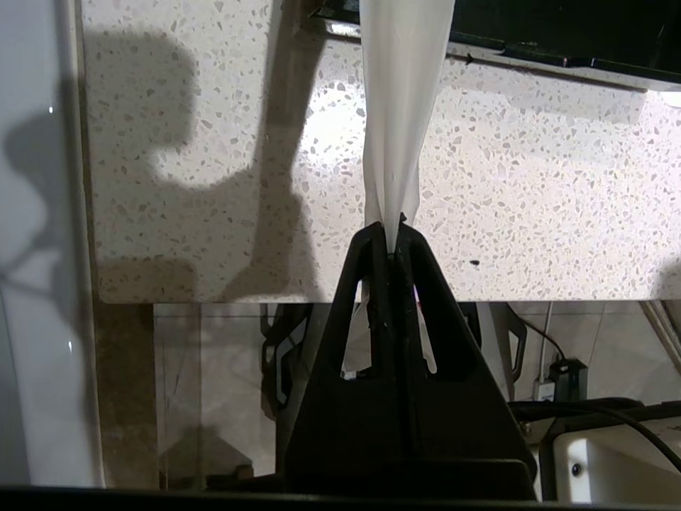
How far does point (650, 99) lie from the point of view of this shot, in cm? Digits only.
28.1
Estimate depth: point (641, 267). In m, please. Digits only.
0.314
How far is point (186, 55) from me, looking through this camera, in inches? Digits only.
8.8
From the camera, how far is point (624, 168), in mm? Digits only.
290
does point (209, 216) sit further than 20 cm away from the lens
Yes
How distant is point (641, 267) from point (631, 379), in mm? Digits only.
1510
